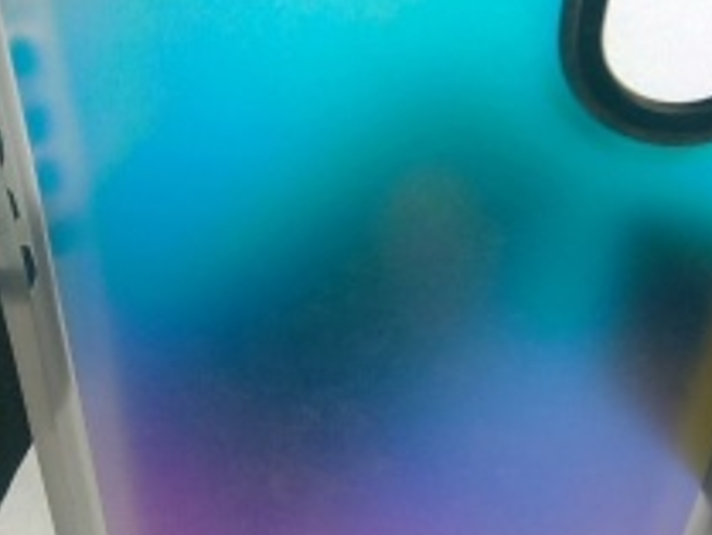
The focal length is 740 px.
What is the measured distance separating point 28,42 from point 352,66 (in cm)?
2.8

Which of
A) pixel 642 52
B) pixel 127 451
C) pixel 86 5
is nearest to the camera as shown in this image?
pixel 86 5

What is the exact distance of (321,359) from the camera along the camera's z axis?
7.8 cm

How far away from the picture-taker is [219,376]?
0.079m

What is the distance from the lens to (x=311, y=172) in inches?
2.69

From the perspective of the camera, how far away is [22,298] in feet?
0.240

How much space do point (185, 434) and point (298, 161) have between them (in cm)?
3.5

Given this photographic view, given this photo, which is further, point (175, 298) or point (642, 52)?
point (642, 52)

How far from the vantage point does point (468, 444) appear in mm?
82

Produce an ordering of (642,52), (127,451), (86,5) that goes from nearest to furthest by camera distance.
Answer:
(86,5), (127,451), (642,52)

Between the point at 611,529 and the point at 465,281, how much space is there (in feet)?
0.118

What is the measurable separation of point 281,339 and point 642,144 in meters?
0.039

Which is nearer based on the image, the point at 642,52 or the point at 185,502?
the point at 185,502

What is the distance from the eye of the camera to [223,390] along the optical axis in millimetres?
80

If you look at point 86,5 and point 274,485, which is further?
point 274,485

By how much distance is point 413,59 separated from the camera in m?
0.063

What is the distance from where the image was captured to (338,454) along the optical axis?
83 millimetres

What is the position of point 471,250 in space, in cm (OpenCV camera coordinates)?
(1.1, -0.2, 7.2)

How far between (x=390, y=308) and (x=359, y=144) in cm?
1.8

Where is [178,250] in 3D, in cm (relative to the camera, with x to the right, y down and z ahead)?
(-1.8, -0.2, 7.2)

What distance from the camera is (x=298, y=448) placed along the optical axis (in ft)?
0.273

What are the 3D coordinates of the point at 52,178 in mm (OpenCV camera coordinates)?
(-29, -8, 68)

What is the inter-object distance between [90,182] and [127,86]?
1.0cm
